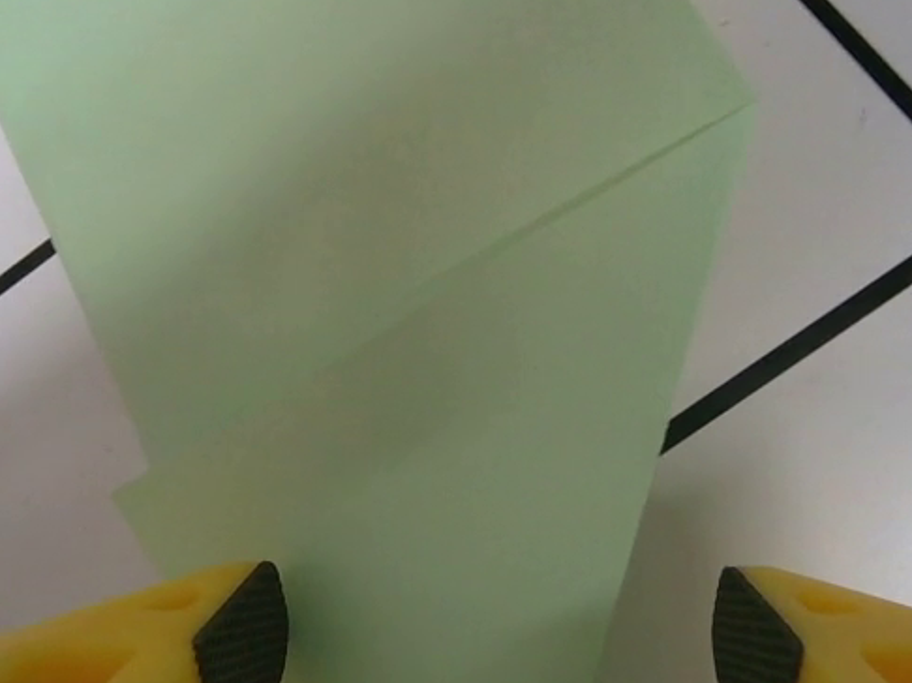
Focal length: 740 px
please estimate depth for the green paper at pixel (376, 147)
(in millimetres)
I'd say 138 mm.

Is the green paper at pixel (376, 147) left or right of the gripper, and by how much? (in millimetres)
Approximately 23 mm left.

Please tell me how far I should go up or down in the end effector's frame to center on the green paper at pixel (376, 147). (in millimetres)
Target offset 41 mm up.

